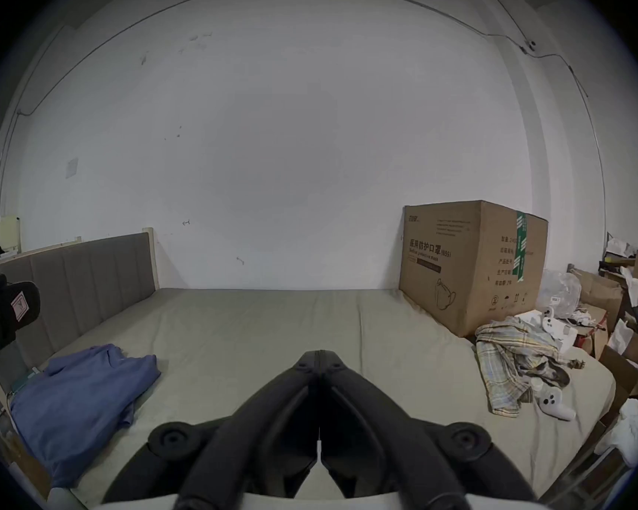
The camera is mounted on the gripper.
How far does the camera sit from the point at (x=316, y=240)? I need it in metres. 1.134 metres
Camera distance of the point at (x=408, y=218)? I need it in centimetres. 110.8 centimetres
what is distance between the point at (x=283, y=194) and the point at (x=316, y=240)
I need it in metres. 0.307 metres
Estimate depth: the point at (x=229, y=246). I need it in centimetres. 110.1 centimetres
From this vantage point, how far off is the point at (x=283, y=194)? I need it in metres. 1.081 metres
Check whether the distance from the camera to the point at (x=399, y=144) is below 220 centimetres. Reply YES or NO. YES
